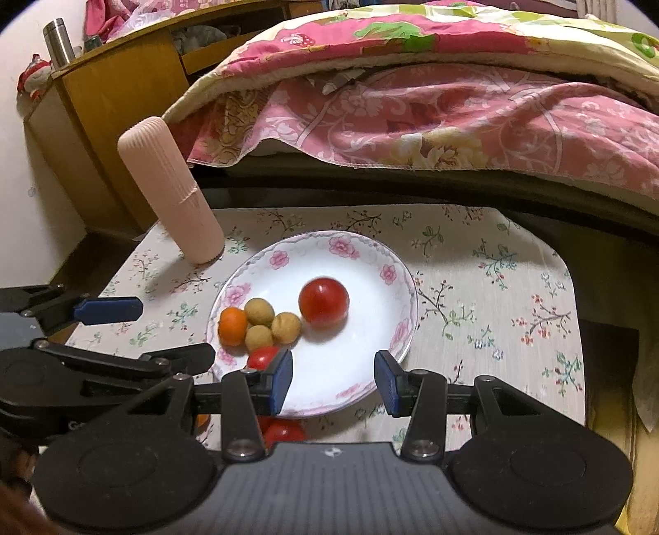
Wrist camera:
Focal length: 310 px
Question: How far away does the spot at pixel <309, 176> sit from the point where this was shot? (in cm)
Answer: 33.6 cm

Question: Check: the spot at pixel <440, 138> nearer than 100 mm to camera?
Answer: no

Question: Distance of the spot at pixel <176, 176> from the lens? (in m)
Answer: 0.273 m

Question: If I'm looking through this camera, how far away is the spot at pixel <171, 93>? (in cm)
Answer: 62.8 cm

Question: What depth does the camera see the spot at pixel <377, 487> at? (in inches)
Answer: 1.8 in

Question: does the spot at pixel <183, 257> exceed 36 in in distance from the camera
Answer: no

